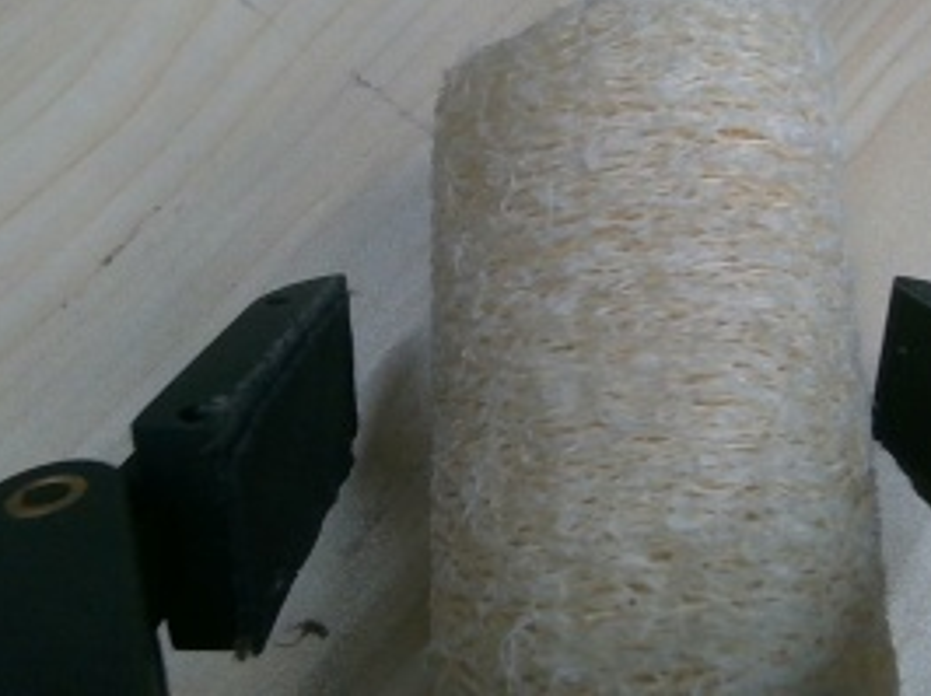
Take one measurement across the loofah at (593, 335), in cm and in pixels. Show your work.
Physical size: about 4.2 cm
Edge pixels: (435, 335), (855, 335)
Size in pixels = 855 - 435 = 420 px
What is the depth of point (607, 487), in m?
0.064
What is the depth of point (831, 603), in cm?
6.5
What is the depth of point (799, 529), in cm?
6.4
